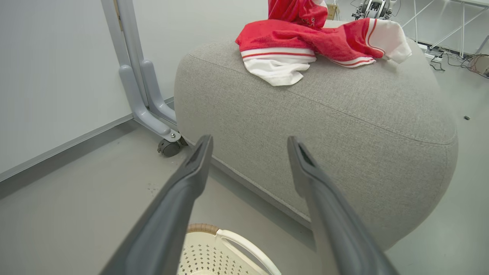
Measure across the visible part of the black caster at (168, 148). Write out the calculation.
Physical span ~ 6.2 cm
Edges: (158, 147), (179, 150)
Apparent span = sqrt((179 - 158)**2 + (150 - 147)**2) = 21 px
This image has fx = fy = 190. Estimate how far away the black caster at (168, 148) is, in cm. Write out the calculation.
Distance from the camera = focal length * physical span / apparent span = 190 * 6.2 / 21 = 56.1 cm
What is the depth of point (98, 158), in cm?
54.7
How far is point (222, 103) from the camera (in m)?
0.352
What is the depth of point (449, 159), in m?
0.228
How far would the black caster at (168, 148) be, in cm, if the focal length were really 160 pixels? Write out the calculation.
Distance from the camera = focal length * physical span / apparent span = 160 * 6.2 / 21 = 47.2 cm
